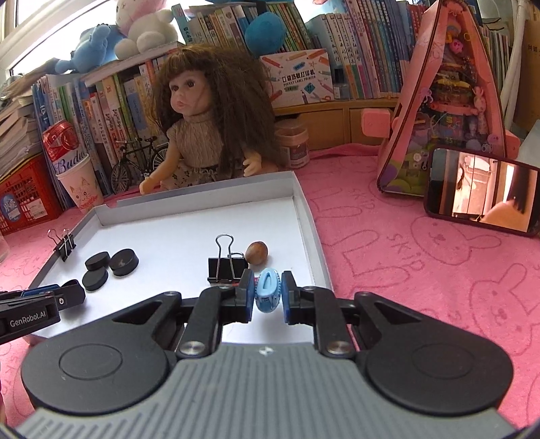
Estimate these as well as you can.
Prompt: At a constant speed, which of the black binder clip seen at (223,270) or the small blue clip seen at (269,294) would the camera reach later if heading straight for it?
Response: the black binder clip

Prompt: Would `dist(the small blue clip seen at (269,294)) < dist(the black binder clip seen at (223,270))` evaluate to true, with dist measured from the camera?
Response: yes

